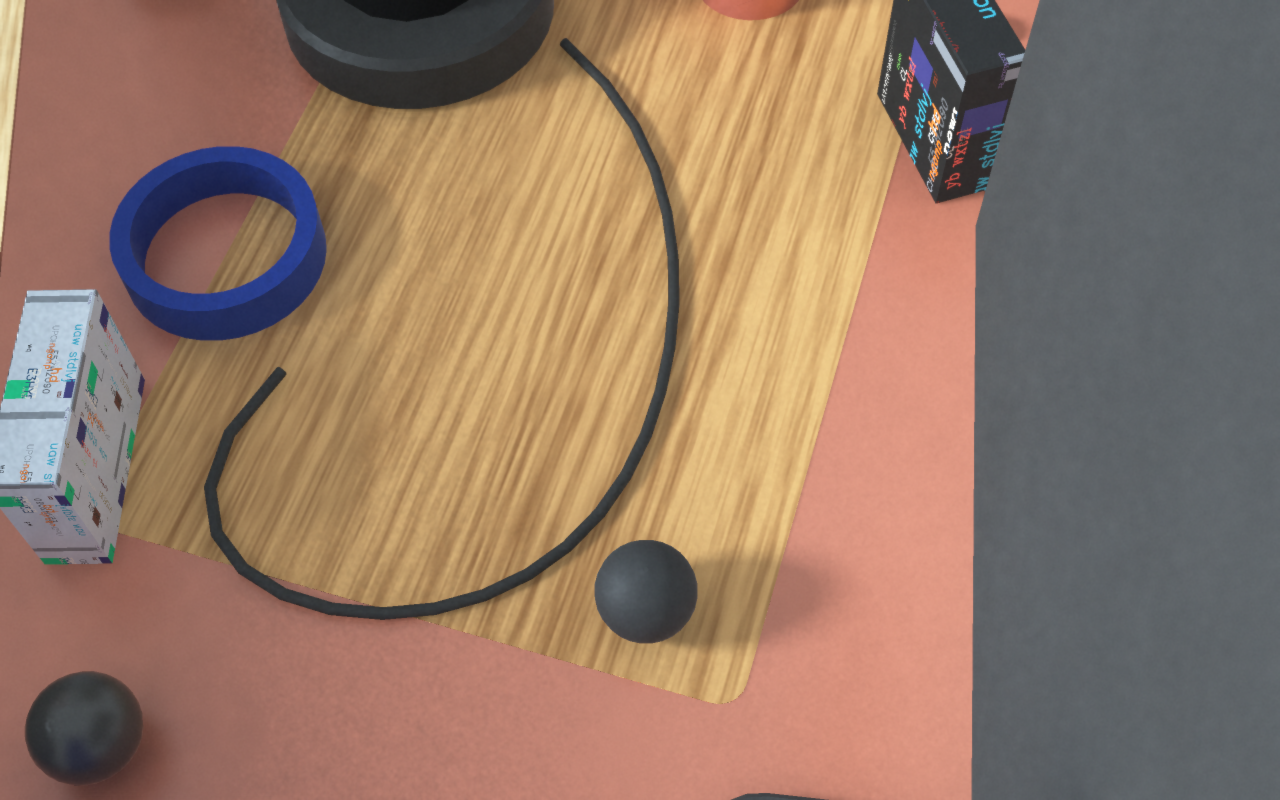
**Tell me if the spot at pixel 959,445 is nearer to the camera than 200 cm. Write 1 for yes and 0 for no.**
1

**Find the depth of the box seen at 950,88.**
69.3 cm.

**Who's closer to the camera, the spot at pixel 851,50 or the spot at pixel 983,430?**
It looks like the spot at pixel 983,430 is nearer.

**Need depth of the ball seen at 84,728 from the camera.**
Roughly 57.7 cm.

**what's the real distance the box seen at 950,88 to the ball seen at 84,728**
They're about 44.6 cm apart.

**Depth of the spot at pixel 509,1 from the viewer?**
It's about 77.3 cm away.

